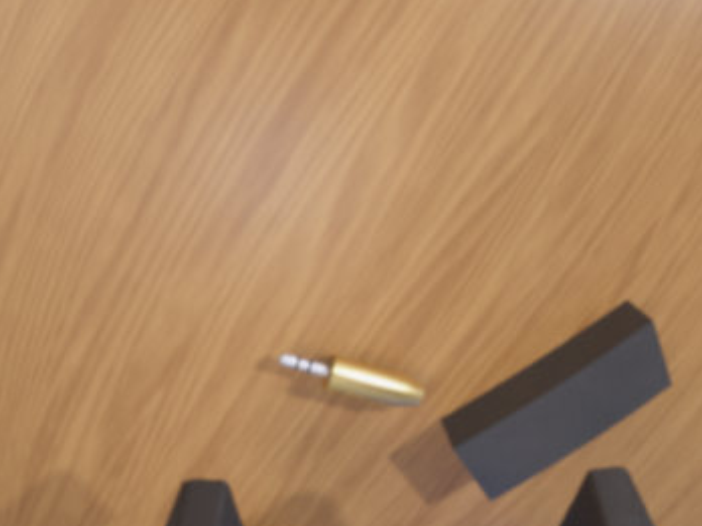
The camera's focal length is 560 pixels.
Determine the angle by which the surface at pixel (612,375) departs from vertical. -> About 90°
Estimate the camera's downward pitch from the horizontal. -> About 68°
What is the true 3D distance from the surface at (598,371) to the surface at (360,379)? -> About 7.0 centimetres
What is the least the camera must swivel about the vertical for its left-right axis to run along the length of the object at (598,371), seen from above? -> About 32°
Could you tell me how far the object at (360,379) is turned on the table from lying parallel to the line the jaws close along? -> About 23°
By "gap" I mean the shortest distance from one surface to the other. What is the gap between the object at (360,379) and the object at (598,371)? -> About 1.5 centimetres
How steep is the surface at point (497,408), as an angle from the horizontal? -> About 89°
